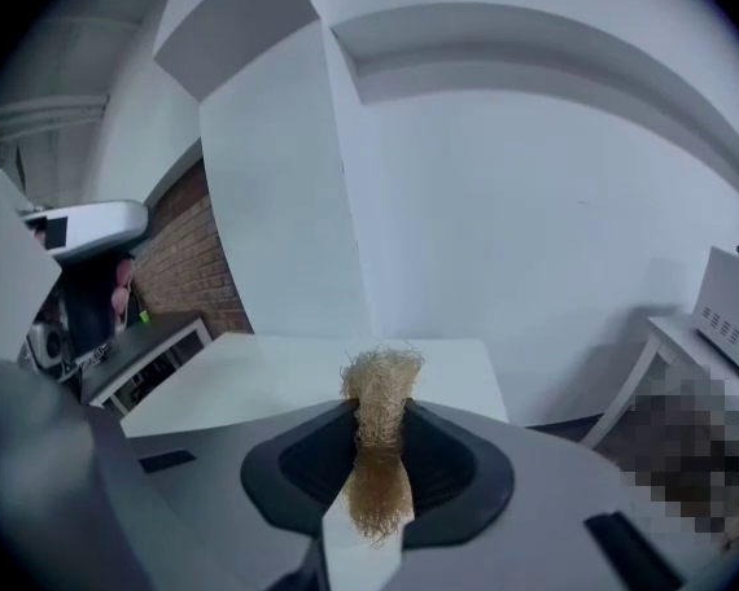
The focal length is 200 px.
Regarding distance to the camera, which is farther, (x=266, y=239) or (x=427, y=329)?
(x=427, y=329)

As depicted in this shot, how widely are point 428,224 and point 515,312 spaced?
367mm

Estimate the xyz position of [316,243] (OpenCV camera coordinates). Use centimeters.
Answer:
(-10.7, -10.7, 38.6)

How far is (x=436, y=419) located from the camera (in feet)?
0.246

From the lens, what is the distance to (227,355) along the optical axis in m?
0.468

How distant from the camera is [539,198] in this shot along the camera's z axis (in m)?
0.365

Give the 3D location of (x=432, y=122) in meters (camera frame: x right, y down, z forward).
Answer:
(0.146, -0.420, 0.371)

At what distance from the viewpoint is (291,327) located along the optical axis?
19.81 inches

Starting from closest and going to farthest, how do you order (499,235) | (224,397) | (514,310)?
(224,397) → (499,235) → (514,310)

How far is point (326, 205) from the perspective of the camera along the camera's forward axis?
0.350 metres

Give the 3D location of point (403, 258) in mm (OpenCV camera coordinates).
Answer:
(94, -102, 526)

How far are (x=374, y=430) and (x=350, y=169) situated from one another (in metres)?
0.397

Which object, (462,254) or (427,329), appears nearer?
(462,254)

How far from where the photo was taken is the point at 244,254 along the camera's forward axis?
45.5cm

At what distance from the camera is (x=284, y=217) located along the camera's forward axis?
1.258 feet

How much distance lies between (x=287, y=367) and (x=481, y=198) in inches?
23.92

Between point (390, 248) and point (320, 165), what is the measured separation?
0.901 feet

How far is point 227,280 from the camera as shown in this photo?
0.776m

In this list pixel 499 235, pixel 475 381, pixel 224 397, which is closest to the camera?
pixel 475 381

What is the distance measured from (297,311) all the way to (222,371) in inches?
9.77

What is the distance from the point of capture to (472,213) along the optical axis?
43.3 cm

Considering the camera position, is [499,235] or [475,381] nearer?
[475,381]

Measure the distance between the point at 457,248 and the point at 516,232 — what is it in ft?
0.542
